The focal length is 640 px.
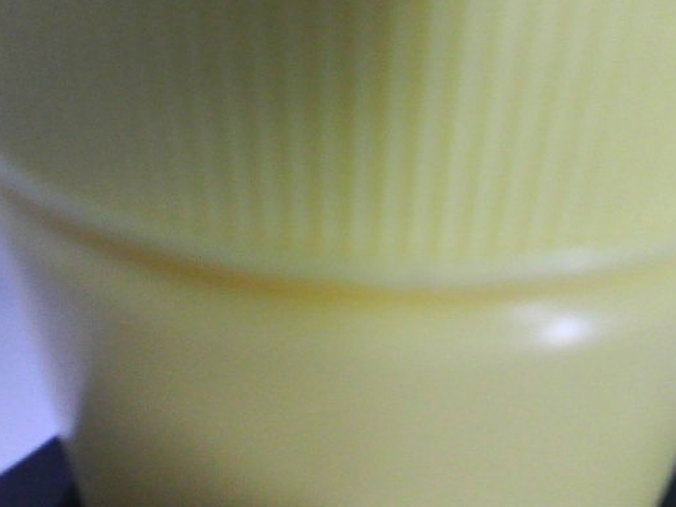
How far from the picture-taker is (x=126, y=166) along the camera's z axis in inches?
2.45

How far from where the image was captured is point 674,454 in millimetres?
64

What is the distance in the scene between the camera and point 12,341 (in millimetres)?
258

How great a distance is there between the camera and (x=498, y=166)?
6.1 centimetres

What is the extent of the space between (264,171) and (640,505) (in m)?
0.049

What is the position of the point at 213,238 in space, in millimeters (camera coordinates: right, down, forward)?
(-13, -2, 65)

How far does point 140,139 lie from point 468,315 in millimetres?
36

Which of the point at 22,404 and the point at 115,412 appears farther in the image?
the point at 22,404

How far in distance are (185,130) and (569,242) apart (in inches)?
1.52

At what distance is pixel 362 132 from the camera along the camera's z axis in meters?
0.060

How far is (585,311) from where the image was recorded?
61 millimetres

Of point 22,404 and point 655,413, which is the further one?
point 22,404

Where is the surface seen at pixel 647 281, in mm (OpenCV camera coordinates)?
(29, 3, 61)

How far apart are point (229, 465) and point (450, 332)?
0.080 ft

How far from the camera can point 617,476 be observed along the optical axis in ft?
0.207

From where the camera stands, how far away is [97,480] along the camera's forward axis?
6.8 centimetres

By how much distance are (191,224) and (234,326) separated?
0.039ft

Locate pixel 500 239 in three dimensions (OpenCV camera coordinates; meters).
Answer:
(0.016, -0.001, 0.063)

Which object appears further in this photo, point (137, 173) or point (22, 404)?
point (22, 404)

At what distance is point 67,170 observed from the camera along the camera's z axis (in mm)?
60
